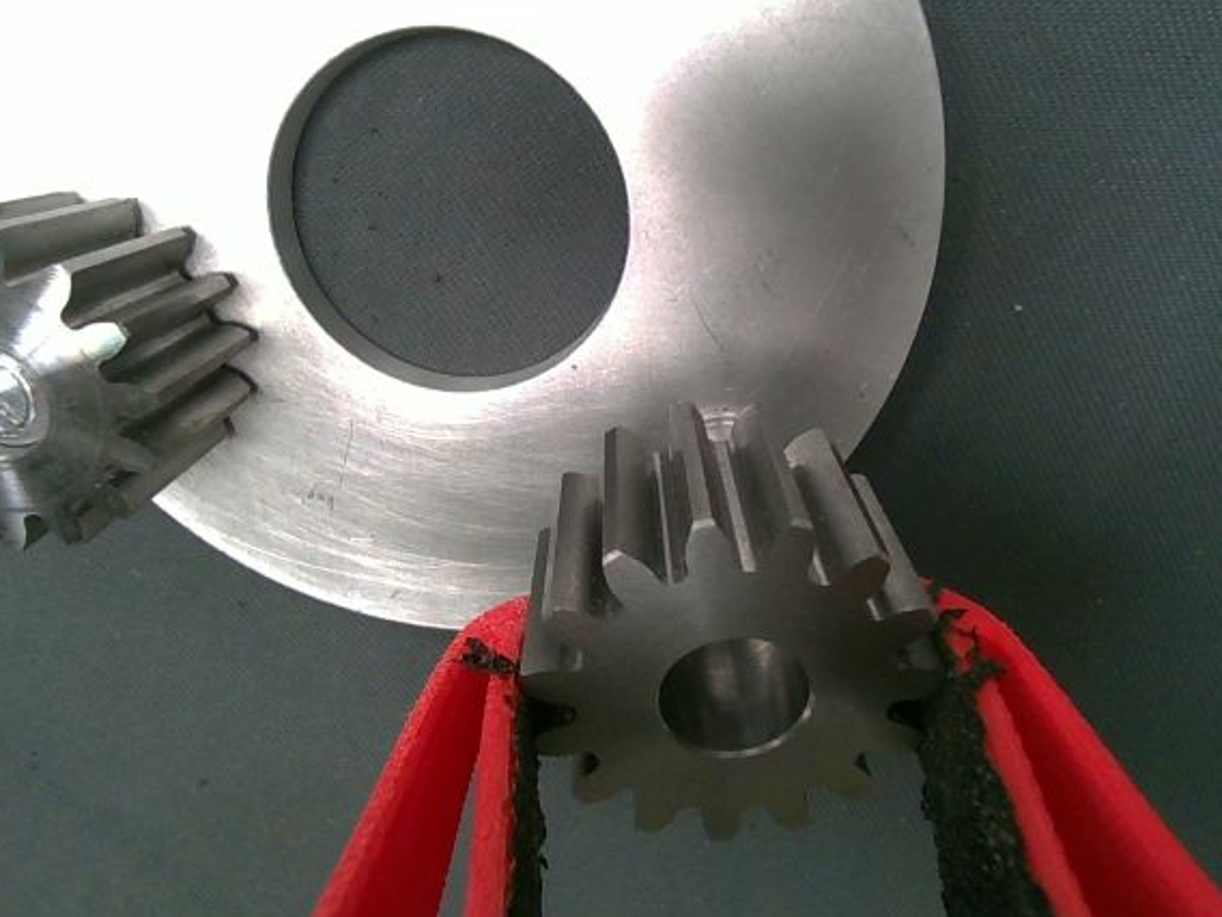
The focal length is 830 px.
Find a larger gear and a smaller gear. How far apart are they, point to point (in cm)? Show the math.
Larger gear: at (732, 614), depth ≈ 7.7 cm
Smaller gear: at (95, 384), depth ≈ 9.6 cm
Difference in the image plane ≈ 7.6 cm
Depth difference = 9.6 - 7.7 = 1.9 cm
Distance = √(difference in the image plane² + depth difference²) = √(7.6² + 1.9²) = 7.8 cm
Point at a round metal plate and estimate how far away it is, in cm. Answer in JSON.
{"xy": [143, 29], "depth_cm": 10.6}
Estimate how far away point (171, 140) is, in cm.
11.1
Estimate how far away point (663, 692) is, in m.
0.084
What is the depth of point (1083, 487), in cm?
13.9
